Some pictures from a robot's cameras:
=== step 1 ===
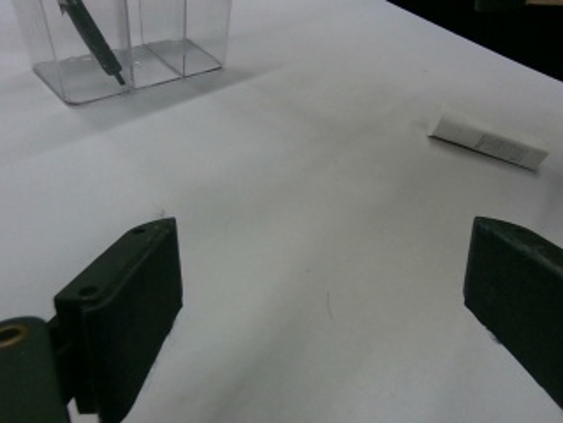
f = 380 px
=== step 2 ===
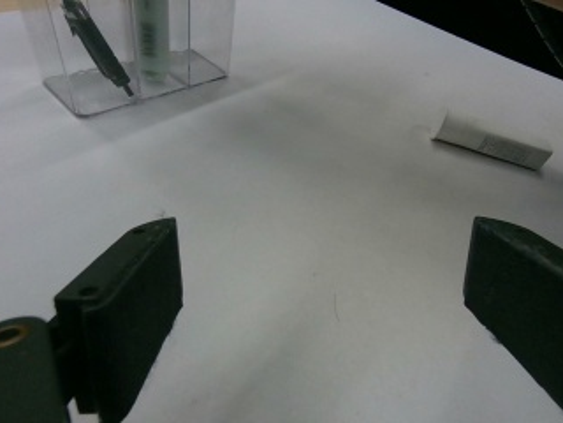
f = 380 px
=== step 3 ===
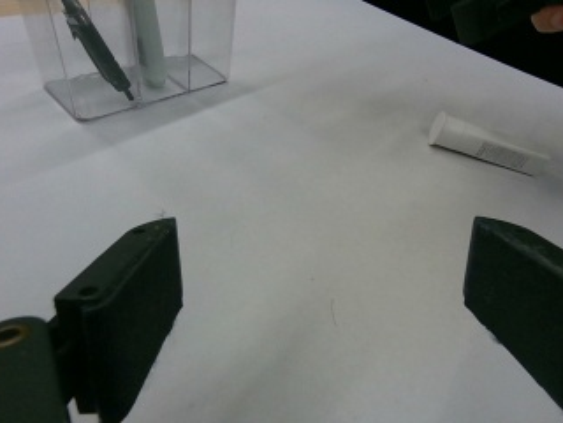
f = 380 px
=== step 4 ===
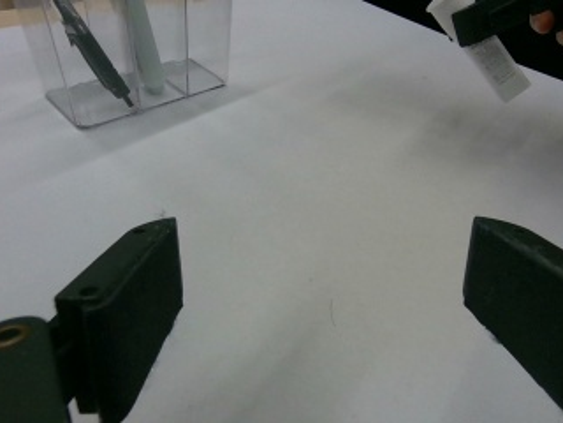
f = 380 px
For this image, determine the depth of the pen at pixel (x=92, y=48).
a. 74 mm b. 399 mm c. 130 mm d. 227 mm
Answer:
d.
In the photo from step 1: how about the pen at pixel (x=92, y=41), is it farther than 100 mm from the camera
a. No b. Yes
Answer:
b.
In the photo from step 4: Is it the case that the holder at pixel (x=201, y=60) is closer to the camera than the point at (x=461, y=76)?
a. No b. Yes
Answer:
b.
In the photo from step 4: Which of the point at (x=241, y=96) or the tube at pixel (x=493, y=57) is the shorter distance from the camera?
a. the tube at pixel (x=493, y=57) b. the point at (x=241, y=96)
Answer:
a.
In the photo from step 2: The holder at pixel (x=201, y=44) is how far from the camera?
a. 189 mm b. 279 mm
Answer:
b.
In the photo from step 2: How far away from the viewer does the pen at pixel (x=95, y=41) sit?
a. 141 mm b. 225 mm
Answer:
b.
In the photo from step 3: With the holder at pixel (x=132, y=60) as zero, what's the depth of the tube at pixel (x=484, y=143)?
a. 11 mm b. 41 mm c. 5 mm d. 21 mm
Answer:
b.
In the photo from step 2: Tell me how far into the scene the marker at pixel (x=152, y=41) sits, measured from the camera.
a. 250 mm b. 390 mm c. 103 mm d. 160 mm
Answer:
a.
